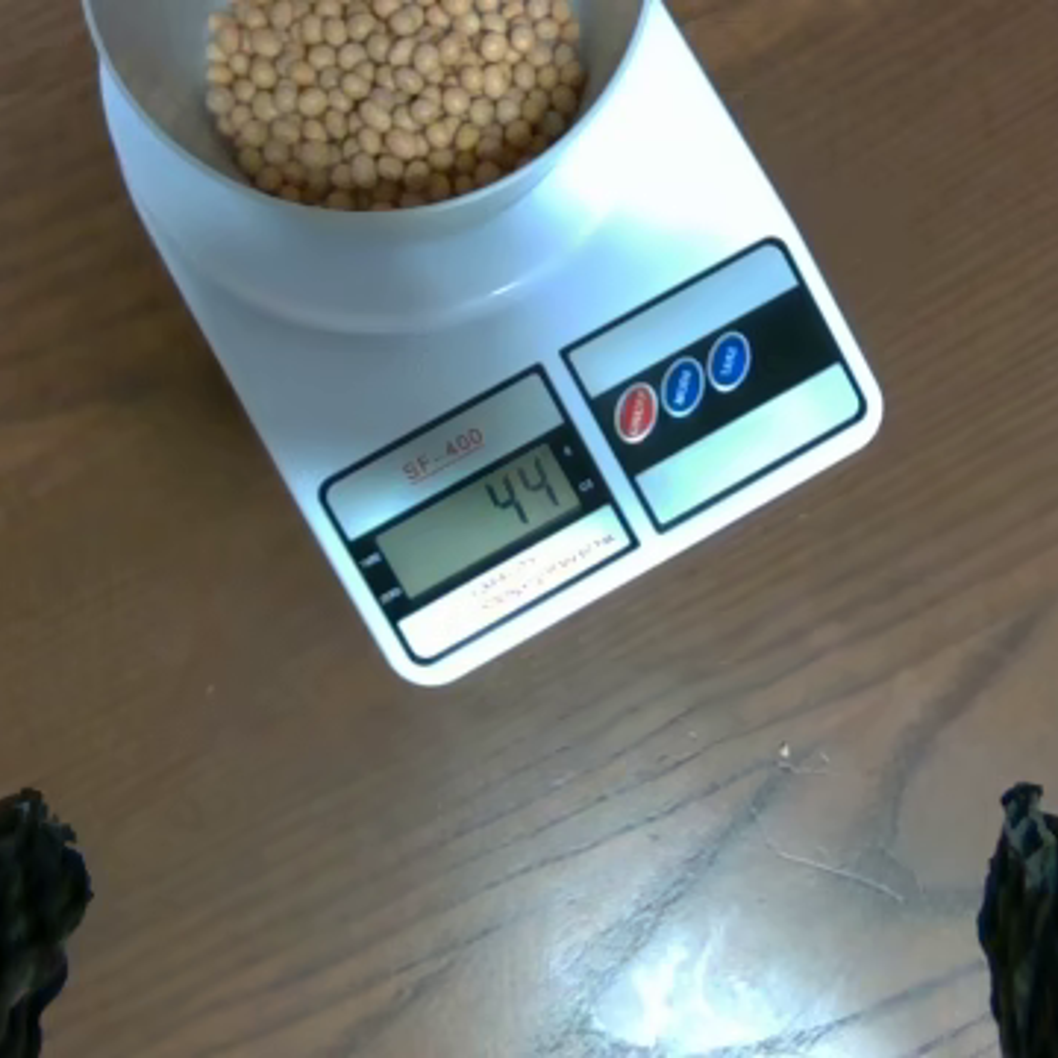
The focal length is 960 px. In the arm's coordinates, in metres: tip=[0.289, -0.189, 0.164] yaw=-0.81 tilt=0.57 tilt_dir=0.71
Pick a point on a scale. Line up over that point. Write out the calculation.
Scale: at (301, 398)
Spot straight below the gripper: (515, 720)
Error right in the image ≈ -0.057 m
Error up in the image ≈ 0.083 m
Image right, in the arm's axes = (cos(yaw), sin(yaw)) = (cos(-0.81), sin(-0.81)) = (0.689, -0.724)
Image up, in the arm's axes = (-sin(yaw), cos(yaw)) = (0.724, 0.689)
Move = error right × image right + error up × image up = -0.057 × (0.689, -0.724) + 0.083 × (0.724, 0.689) = (0.021, 0.098) m
Goal = tip + move = (0.289, -0.189) + (0.021, 0.098) = (0.310, -0.091) m
Length of the move = √(0.021² + 0.098²) = 0.100 m
Lined up already (within 0.02 m)? 0.100 ≥ 0.02, so no
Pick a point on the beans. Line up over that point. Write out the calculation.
Beans: at (389, 92)
Spot straight below the gripper: (515, 720)
Error right in the image ≈ -0.033 m
Error up in the image ≈ 0.147 m
Image right, in the arm's axes = (cos(yaw), sin(yaw)) = (cos(-0.81), sin(-0.81)) = (0.689, -0.724)
Image up, in the arm's axes = (-sin(yaw), cos(yaw)) = (0.724, 0.689)
Move = error right × image right + error up × image up = -0.033 × (0.689, -0.724) + 0.147 × (0.724, 0.689) = (0.084, 0.125) m
Goal = tip + move = (0.289, -0.189) + (0.084, 0.125) = (0.373, -0.064) m
Length of the move = √(0.084² + 0.125²) = 0.151 m
Lined up already (within 0.02 m)? 0.151 ≥ 0.02, so no
